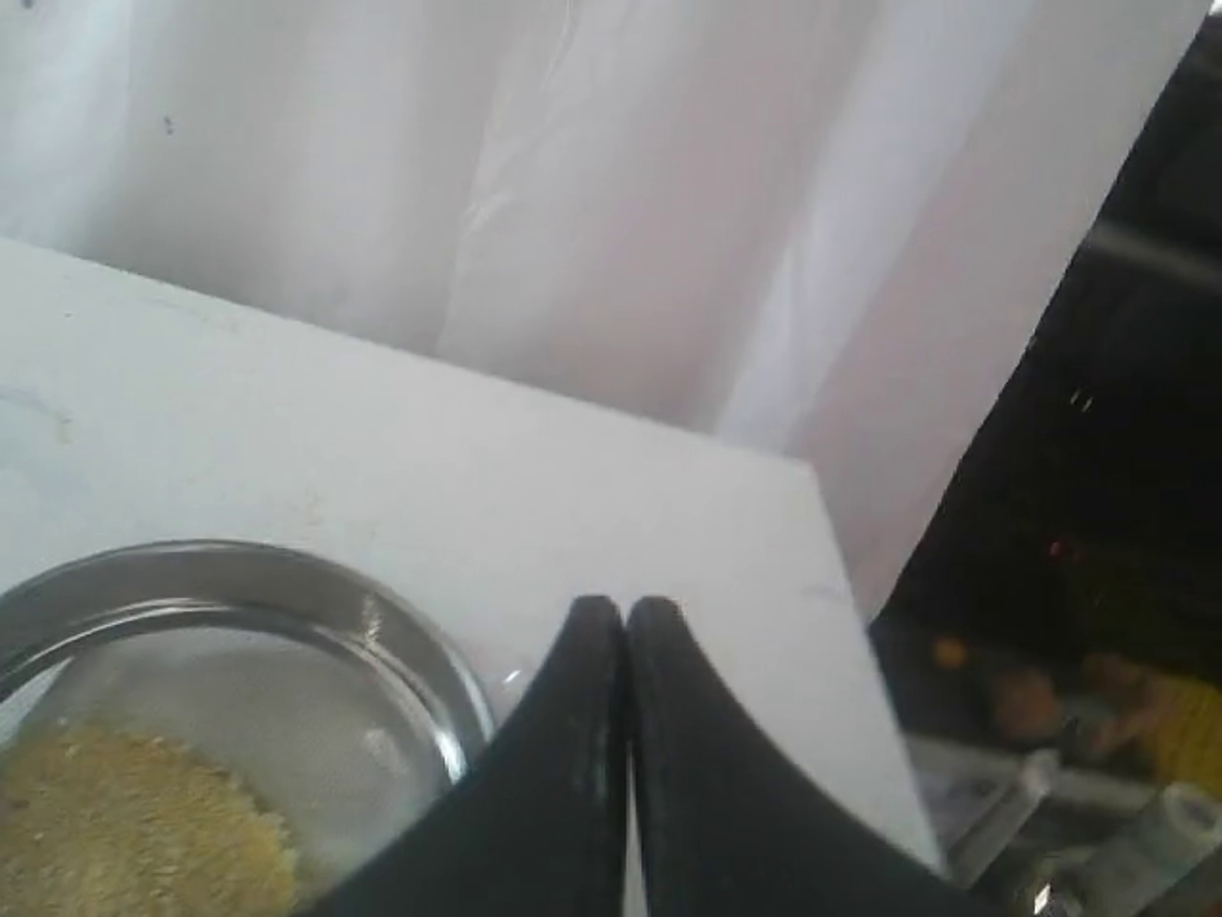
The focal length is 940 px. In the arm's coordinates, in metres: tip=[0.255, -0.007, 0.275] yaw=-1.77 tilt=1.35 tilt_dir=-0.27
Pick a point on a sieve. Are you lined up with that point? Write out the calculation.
Sieve: at (289, 612)
Where the gripper would land if it went straight down: below the image
Gap right in the image ≈ -0.067 m
Gap up in the image ≈ 0.233 m
Image right, in the arm's axes = (cos(yaw), sin(yaw)) = (cos(-1.77), sin(-1.77)) = (-0.198, -0.980)
Image up, in the arm's axes = (-sin(yaw), cos(yaw)) = (0.980, -0.198)
Move = gap right × image right + gap up × image up = -0.067 × (-0.198, -0.980) + 0.233 × (0.980, -0.198) = (0.242, 0.020) m
Target = tip + move = (0.255, -0.007) + (0.242, 0.020) = (0.497, 0.013) m
Length of the move = √(0.242² + 0.020²) = 0.243 m
Lined up (within 0.02 m)? 0.243 ≥ 0.02, so no
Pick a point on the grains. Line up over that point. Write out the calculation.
Grains: at (134, 831)
Where the gripper would land if it went straight down: below the image
Gap right in the image ≈ -0.089 m
Gap up in the image ≈ 0.117 m
Image right, in the arm's axes = (cos(yaw), sin(yaw)) = (cos(-1.77), sin(-1.77)) = (-0.198, -0.980)
Image up, in the arm's axes = (-sin(yaw), cos(yaw)) = (0.980, -0.198)
Move = gap right × image right + gap up × image up = -0.089 × (-0.198, -0.980) + 0.117 × (0.980, -0.198) = (0.132, 0.064) m
Target = tip + move = (0.255, -0.007) + (0.132, 0.064) = (0.387, 0.057) m
Length of the move = √(0.132² + 0.064²) = 0.147 m
Lined up to begin with (within 0.02 m)? 0.147 ≥ 0.02, so no
